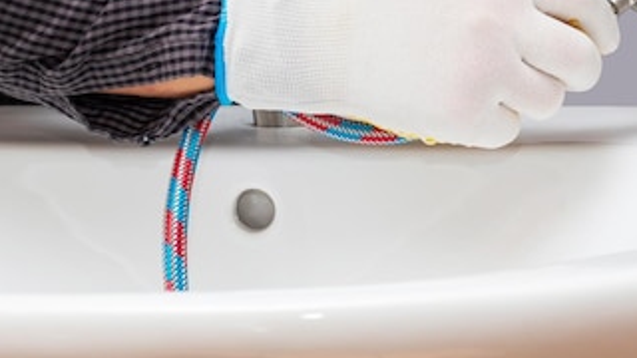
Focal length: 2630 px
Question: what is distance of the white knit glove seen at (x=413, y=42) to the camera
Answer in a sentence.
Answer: From where the picture was taken, the white knit glove seen at (x=413, y=42) is about 1.21 m away.

